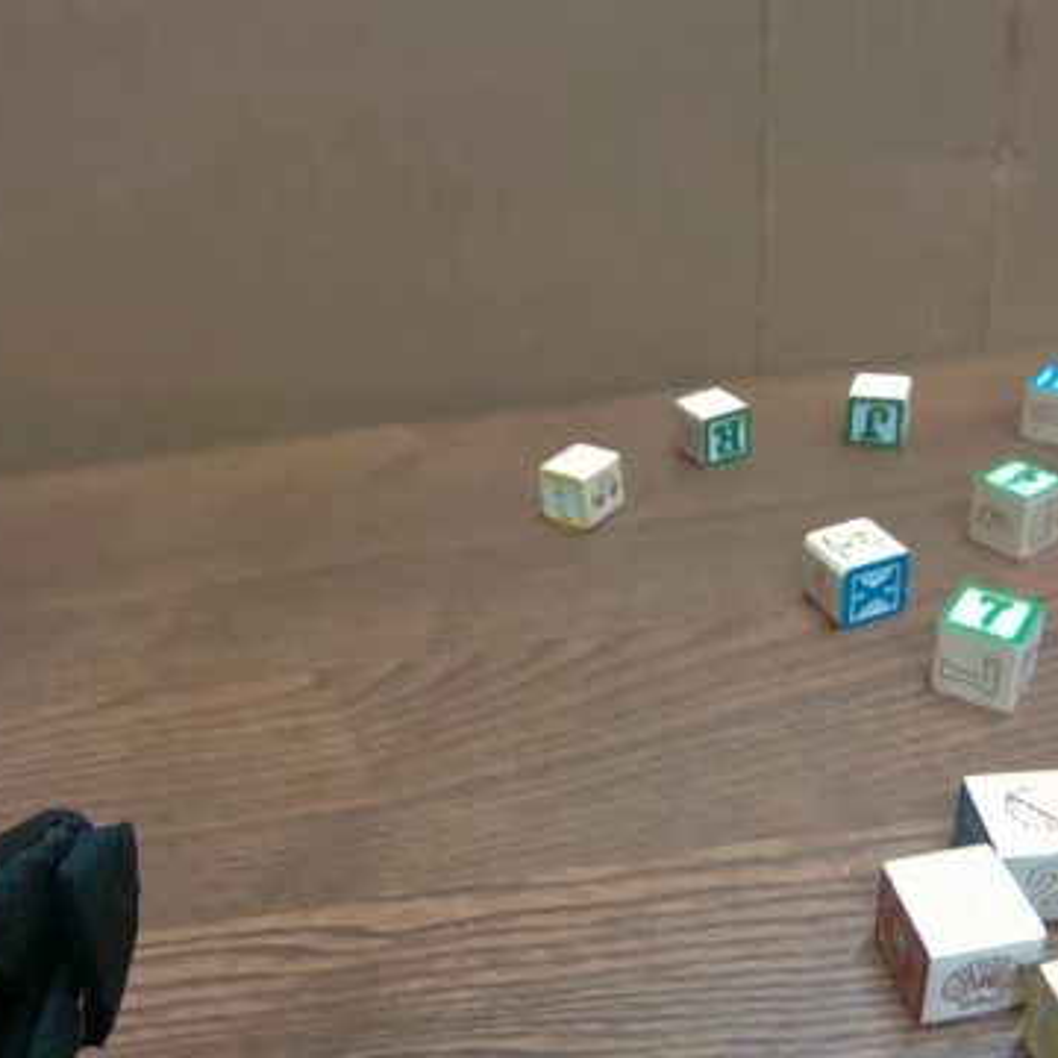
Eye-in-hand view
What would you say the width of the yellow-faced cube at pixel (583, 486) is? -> 3.9 centimeters
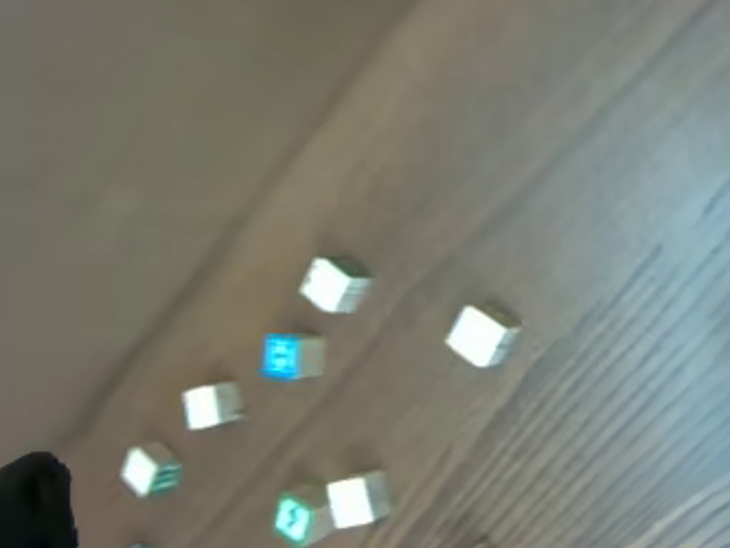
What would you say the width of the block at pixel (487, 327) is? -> 3.8 centimeters
